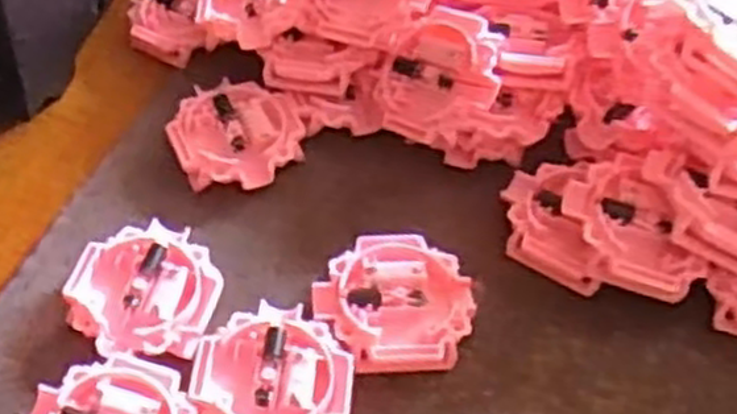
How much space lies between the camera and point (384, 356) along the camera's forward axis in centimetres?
33.0

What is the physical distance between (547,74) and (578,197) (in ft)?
0.183

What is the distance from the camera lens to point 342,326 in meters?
0.333

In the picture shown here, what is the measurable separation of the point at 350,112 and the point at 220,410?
14.4cm

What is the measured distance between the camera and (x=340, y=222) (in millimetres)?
381

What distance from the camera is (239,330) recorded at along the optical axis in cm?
32.9

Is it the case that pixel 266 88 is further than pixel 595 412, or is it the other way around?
pixel 266 88

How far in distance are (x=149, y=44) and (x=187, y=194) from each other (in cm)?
8.5

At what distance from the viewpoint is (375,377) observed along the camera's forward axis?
33.5cm

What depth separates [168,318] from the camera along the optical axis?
1.076ft

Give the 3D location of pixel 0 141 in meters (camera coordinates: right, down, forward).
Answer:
(-0.157, -0.028, 0.398)

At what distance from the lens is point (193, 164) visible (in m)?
0.375

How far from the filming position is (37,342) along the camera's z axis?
0.335 meters

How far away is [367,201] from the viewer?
0.388 meters

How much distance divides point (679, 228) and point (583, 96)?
0.073 m

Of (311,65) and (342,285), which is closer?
(342,285)

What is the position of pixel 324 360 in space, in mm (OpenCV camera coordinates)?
(-15, 51, 322)

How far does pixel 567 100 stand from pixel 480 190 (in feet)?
0.164

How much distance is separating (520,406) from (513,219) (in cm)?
7.2

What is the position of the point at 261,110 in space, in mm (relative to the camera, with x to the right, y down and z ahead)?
(-44, -40, 394)
